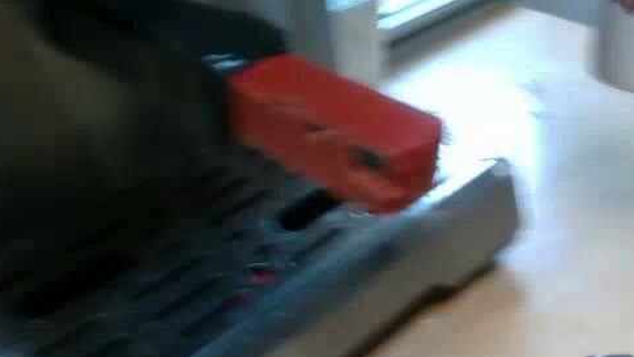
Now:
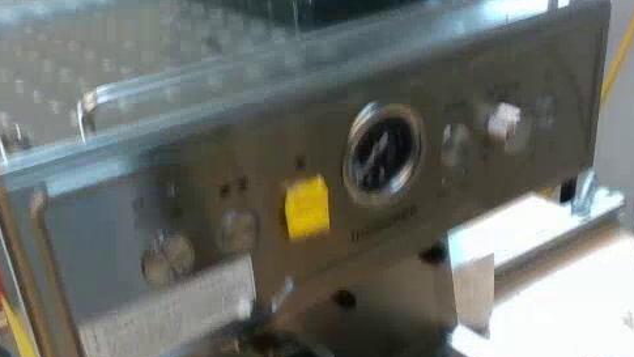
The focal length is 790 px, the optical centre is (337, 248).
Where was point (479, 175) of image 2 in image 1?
out of view
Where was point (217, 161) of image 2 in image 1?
out of view
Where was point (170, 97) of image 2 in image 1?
out of view
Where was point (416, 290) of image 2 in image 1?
[281, 22]
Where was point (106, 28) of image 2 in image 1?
out of view
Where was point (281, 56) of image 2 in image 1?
out of view
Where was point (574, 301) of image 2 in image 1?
[468, 73]
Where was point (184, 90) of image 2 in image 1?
out of view
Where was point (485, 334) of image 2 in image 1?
hidden
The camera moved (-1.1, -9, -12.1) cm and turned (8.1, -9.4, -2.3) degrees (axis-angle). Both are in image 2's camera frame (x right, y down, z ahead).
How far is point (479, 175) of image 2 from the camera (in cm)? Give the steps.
In image 1: out of view, so can't triangulate
Depth by eye ≈ 37.8 cm
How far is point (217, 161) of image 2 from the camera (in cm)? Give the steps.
In image 1: out of view, so can't triangulate
Depth by eye ≈ 27.8 cm
